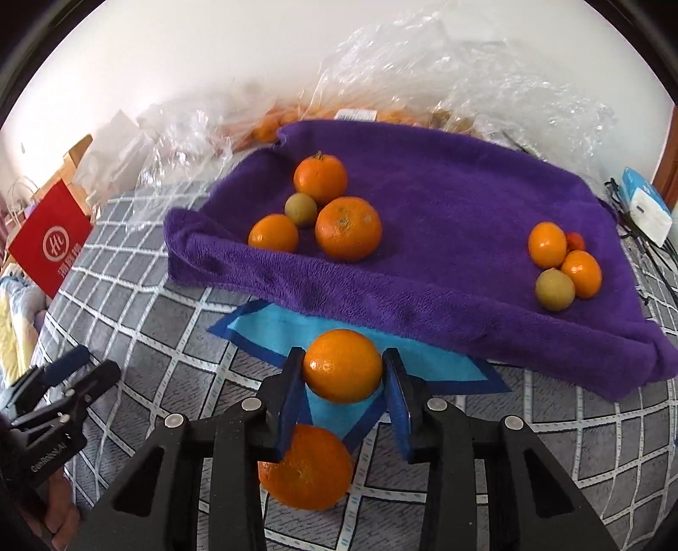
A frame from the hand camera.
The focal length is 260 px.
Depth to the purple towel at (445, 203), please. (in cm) It's roughly 19.4 cm from the lens.
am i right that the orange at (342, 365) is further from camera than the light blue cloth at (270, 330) No.
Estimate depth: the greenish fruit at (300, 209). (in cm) It's about 17.5 cm away.
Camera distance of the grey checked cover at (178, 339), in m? Somewhere near 0.143 m.
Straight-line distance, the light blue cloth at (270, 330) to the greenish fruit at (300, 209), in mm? Best guess: 86 mm.
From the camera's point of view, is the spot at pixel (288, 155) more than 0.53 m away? No.
